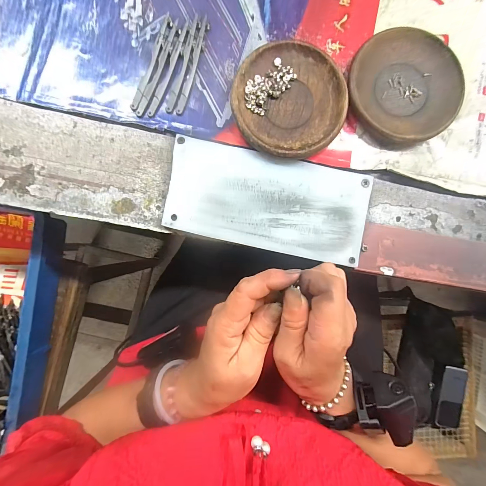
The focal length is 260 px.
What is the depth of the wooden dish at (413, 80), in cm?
26.6
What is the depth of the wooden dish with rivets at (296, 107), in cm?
25.9
